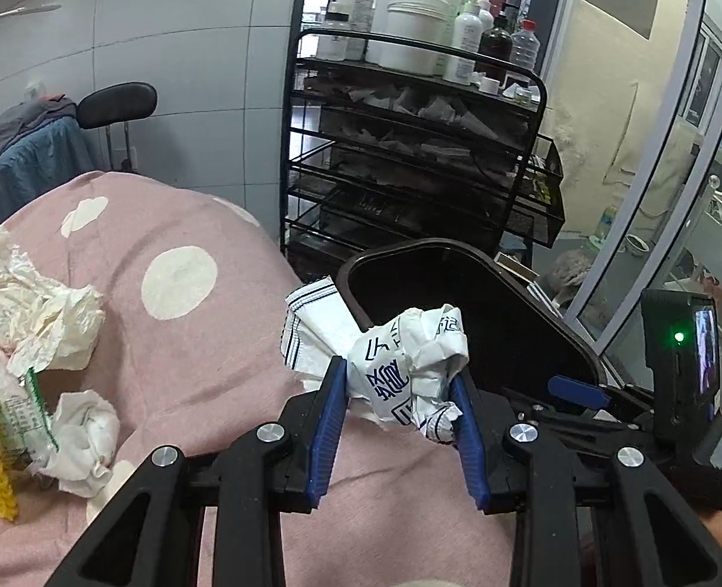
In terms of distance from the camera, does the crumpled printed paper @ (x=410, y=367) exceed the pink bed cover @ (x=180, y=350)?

No

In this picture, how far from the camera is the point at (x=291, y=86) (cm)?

It's 61.1 cm away.

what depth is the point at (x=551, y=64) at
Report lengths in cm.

Close to 110.9 cm.

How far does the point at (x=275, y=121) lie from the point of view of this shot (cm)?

114.8 cm or so.

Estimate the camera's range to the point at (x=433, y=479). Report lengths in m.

It's 0.169 m away.

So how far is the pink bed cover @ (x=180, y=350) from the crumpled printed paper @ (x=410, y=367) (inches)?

I'd say 7.1 in.

